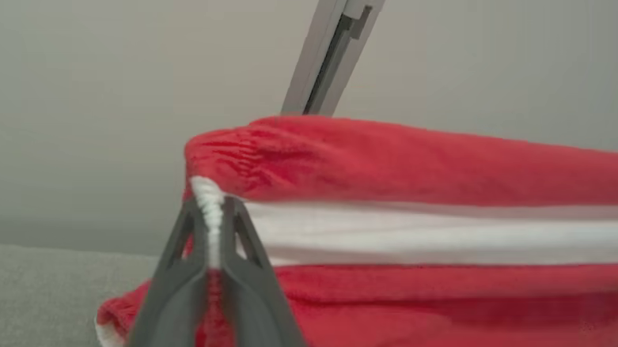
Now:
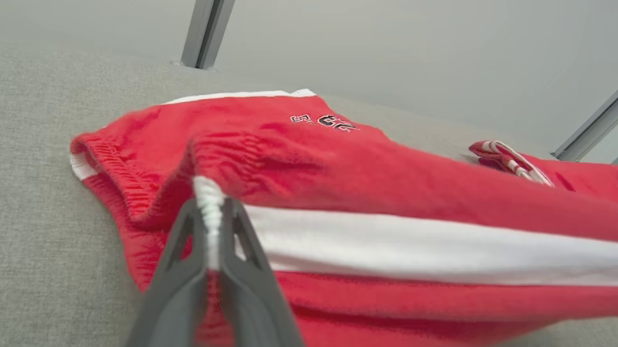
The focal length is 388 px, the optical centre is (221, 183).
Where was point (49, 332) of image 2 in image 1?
out of view
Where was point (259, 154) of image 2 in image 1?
moved
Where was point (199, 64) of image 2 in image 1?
hidden
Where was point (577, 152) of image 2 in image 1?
out of view
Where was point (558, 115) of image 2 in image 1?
out of view
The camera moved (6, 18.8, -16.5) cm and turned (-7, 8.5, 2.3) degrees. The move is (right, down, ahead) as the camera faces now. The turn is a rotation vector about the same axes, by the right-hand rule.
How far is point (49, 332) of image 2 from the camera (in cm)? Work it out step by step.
Same point in image 1: out of view, so can't triangulate
Depth by eye ≈ 17.3 cm
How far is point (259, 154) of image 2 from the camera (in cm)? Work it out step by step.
Same point in image 1: it moved, so can't triangulate
Depth by eye ≈ 10.8 cm
